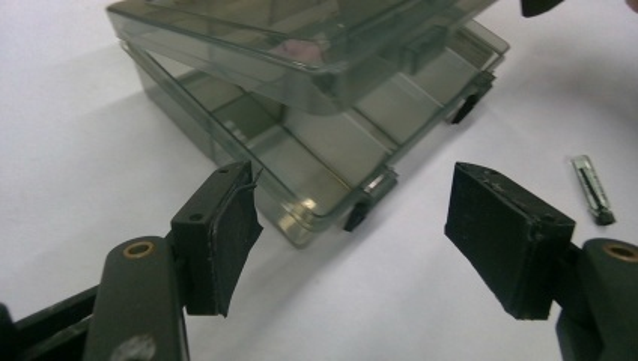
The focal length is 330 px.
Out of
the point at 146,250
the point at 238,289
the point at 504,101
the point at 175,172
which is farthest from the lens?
the point at 504,101

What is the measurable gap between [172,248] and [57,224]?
106 mm

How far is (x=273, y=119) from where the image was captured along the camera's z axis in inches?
7.53

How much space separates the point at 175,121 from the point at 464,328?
7.12 inches

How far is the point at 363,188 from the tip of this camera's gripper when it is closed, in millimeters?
28

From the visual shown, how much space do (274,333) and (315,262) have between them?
36 millimetres

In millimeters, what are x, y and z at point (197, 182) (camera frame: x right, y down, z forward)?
(-61, 1, 164)

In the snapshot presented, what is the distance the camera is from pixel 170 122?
7.02 inches

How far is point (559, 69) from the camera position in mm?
298

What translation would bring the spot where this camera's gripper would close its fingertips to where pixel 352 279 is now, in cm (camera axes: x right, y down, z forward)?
(0.6, 4.5, 4.6)

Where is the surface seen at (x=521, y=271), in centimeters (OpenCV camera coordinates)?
(3.8, 1.7, 6.0)

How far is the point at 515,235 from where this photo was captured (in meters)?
0.061

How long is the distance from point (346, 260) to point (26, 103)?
0.181 metres

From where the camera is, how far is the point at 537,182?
8.61 inches

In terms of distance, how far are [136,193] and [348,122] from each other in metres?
0.124

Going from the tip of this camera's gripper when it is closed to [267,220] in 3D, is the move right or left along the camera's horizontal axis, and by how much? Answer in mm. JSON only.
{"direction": "left", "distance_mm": 35}

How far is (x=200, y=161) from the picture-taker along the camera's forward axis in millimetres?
170

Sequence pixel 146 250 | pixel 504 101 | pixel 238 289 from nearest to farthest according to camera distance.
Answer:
1. pixel 146 250
2. pixel 238 289
3. pixel 504 101

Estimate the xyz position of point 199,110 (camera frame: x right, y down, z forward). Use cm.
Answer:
(-5.0, -2.9, 13.7)

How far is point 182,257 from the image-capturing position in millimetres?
71

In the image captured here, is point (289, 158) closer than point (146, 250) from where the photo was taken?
No

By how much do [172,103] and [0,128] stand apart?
8.4 cm

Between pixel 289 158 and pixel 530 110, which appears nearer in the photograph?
pixel 289 158

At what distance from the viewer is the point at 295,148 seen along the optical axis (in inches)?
7.31

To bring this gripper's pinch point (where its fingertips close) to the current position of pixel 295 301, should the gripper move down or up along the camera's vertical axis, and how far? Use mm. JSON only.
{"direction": "down", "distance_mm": 52}

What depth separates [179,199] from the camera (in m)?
0.158

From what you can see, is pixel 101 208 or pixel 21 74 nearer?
pixel 101 208
